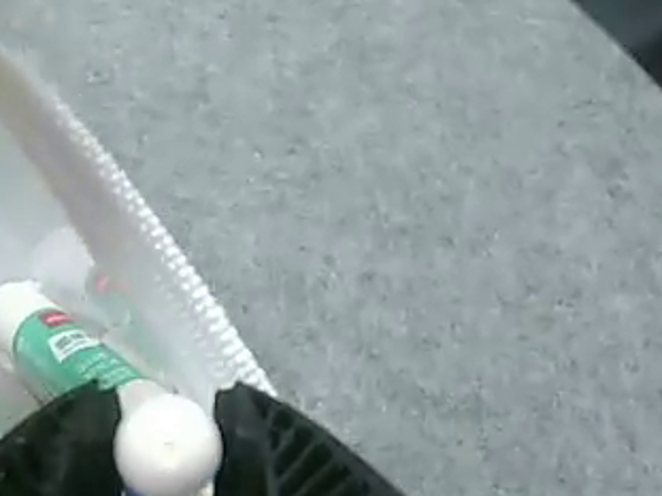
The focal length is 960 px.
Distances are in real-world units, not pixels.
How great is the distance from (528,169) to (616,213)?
4.5 cm

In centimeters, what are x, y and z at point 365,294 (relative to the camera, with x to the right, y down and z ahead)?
(1.4, 1.9, 39.4)

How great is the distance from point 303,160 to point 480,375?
0.12 metres

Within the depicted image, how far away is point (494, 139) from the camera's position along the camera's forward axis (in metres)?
0.46

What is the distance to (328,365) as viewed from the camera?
0.37m

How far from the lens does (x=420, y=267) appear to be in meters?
0.41

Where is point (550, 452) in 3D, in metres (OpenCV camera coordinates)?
(0.085, 0.080, 0.376)

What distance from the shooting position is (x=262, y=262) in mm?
389

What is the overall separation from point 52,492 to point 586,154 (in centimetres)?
39.8

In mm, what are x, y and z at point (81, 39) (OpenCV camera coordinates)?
(-111, -93, 428)

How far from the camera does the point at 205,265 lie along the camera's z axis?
1.260ft

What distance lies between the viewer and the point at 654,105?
0.50 m

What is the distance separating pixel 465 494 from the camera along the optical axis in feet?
1.17

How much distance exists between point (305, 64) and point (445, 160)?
0.261ft

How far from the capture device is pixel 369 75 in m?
0.46

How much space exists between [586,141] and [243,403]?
14.62 inches

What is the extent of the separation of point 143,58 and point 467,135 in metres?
0.15

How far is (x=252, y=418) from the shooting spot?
0.428 feet
